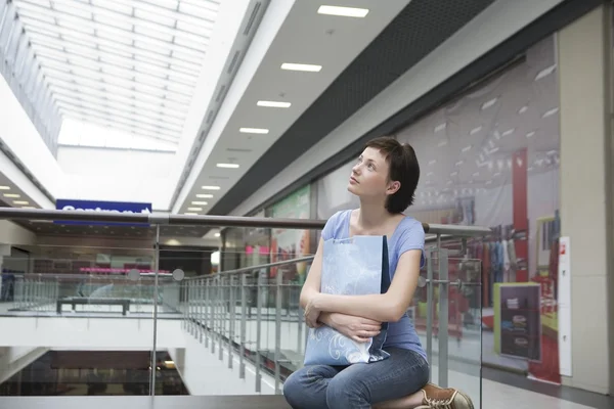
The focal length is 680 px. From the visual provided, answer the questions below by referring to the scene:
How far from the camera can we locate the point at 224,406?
283cm

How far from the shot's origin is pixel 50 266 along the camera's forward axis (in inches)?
149

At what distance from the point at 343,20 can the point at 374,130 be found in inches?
169

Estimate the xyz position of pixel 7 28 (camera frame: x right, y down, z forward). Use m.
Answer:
(-7.01, -4.13, 15.98)

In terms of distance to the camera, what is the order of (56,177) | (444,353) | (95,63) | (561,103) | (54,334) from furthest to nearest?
(56,177)
(95,63)
(561,103)
(54,334)
(444,353)

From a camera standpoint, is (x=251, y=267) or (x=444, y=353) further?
(x=251, y=267)

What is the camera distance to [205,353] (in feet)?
15.1

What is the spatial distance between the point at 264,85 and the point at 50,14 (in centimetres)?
808

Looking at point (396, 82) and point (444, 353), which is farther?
point (396, 82)

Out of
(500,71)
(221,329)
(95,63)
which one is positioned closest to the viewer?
(221,329)

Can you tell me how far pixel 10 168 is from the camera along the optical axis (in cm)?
1883

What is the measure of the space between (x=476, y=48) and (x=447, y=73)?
0.75 metres

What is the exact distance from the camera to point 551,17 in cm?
681

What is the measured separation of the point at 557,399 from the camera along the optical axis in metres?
5.74

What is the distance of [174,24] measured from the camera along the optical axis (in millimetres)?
14500

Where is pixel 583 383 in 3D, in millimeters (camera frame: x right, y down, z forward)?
(2521, 1636, 6219)

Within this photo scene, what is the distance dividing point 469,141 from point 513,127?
1074 mm

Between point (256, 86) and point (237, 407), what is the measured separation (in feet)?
27.4

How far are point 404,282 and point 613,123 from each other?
4723 mm

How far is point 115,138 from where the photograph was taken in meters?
37.4

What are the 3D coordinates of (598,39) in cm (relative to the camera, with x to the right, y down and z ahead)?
(267, -152, 627)

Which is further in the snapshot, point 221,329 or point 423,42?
point 423,42

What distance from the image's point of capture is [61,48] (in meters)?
19.0
